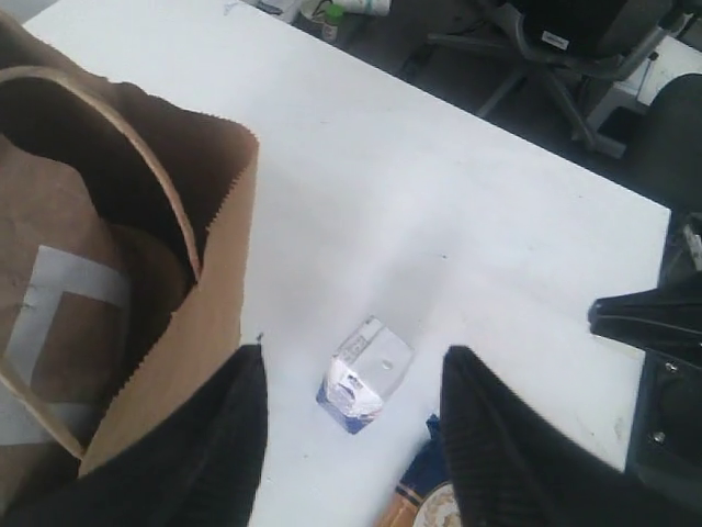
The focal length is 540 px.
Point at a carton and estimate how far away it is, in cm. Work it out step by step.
Position in the image: (368, 377)
Edge pixels: (334, 355), (391, 394)
Span in the image = √((391 − 334)² + (394 − 355)²) = 69 px
True span ≈ 4.5 cm
Depth = focal length × true span / span in the image = 540 × 4.5 / 69 = 35.2 cm
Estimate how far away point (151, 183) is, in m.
0.29
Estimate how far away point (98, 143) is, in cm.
27.4
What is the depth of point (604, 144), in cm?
167.9
